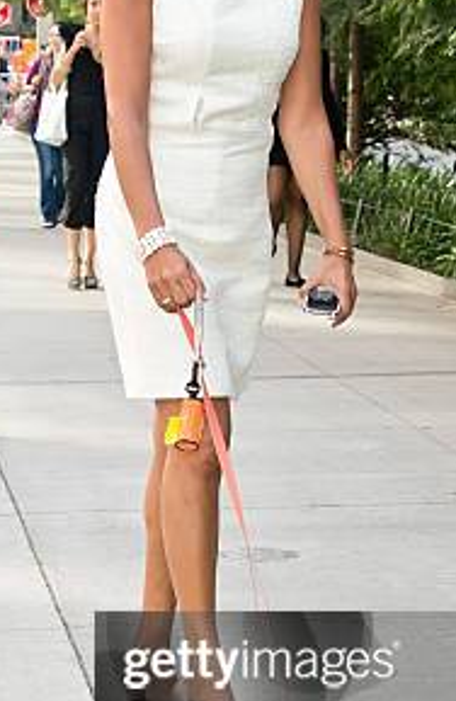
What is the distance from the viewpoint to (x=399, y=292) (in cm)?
1443

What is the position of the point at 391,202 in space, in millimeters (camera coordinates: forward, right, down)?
(17380, 1332, -1202)

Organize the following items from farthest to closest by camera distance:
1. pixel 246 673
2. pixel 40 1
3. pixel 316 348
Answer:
1. pixel 40 1
2. pixel 316 348
3. pixel 246 673

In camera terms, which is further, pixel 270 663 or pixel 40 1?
pixel 40 1

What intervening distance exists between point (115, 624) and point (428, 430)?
327 centimetres

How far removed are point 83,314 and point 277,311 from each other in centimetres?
118

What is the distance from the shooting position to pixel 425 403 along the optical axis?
9.49 metres

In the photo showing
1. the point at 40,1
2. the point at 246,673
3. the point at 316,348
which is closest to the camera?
the point at 246,673

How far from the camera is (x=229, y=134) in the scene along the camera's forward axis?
452 cm

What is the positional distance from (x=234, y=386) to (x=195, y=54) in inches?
28.4

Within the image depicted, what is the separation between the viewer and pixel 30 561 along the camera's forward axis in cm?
648

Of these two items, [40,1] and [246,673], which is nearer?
[246,673]

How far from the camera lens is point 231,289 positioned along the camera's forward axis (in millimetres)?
4587

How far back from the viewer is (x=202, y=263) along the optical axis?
14.9ft

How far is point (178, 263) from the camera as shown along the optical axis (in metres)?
4.27

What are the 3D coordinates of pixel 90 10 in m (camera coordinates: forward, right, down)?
(12.02, -0.77, -1.90)

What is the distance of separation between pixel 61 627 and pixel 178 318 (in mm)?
1528

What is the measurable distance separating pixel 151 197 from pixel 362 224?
1328cm

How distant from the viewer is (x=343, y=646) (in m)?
5.60

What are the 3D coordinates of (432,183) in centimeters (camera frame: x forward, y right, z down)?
(1750, 168, -137)

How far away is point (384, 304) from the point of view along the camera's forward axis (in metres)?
13.6

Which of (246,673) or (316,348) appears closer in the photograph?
(246,673)

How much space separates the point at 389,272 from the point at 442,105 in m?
5.04
